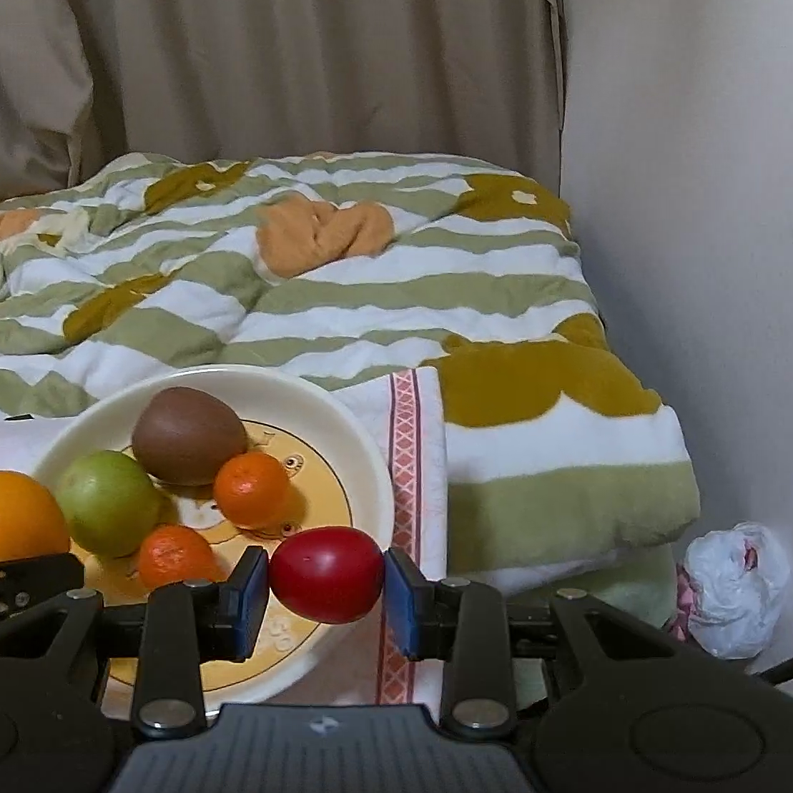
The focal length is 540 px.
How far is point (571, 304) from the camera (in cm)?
61.2
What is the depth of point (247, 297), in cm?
73.2
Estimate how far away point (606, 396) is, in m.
0.40
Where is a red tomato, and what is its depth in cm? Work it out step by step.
Location: (324, 572)
Edges: (326, 527), (326, 623)
Size in the image = 623 - 527 = 96 px
Physical size ≈ 2.5 cm
Distance = focal length * physical size / size in the image = 540 * 2.5 / 96 = 14.1 cm
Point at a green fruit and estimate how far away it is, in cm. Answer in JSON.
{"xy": [106, 494], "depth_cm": 23.3}
